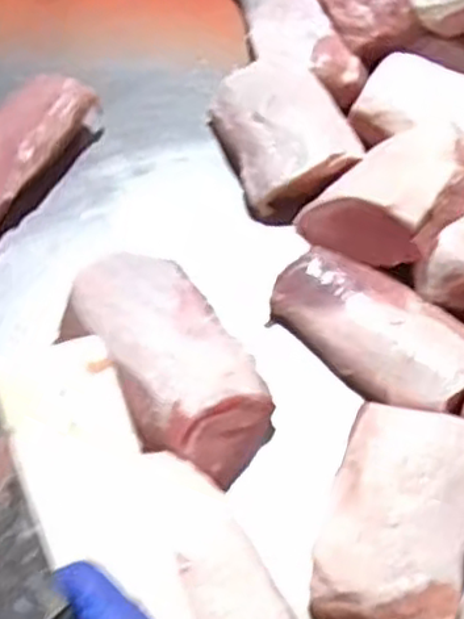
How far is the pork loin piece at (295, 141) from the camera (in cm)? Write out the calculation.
Endpoints: (235, 70), (317, 194)
True size ≈ 15.4 cm
Size in pixels = sqrt((317 - 235)^2 + (194 - 70)^2) = 149 px
Focal length ≈ 810 px
Distance from the camera = focal length * true size / size in pixels = 810 * 15.4 / 149 = 83.7 cm
